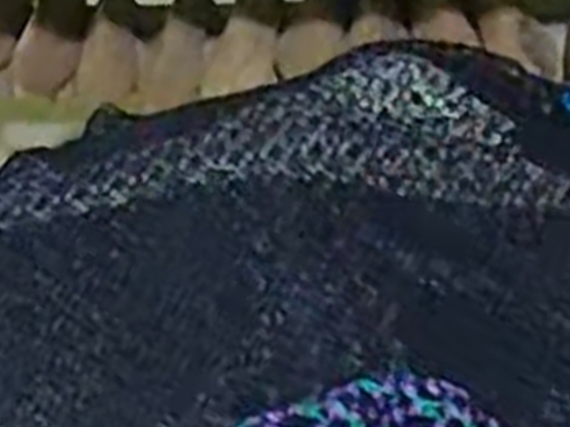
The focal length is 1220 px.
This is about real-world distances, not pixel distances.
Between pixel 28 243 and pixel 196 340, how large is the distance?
14.9 cm

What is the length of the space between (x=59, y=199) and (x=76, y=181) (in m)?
0.017

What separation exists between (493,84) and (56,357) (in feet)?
1.297

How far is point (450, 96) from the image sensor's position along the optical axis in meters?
0.896

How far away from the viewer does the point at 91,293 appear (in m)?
0.770

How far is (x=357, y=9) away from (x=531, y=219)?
787 mm

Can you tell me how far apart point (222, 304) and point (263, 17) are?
0.856 metres

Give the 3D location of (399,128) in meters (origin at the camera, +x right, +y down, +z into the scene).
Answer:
(0.080, -0.059, 0.846)

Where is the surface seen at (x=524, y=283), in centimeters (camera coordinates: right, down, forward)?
(15.5, 4.5, 80.2)

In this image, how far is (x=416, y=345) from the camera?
2.461ft

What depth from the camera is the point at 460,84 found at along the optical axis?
0.913 meters

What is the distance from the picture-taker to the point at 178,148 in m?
0.820

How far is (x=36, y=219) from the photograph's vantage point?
81.7 centimetres

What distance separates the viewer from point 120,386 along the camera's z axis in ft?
2.382

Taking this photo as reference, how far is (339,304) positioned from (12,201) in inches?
9.75

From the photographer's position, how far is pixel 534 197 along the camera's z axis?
33.20 inches

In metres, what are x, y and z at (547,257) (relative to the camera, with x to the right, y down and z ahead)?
(0.174, 0.028, 0.818)

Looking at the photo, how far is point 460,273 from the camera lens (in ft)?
2.594
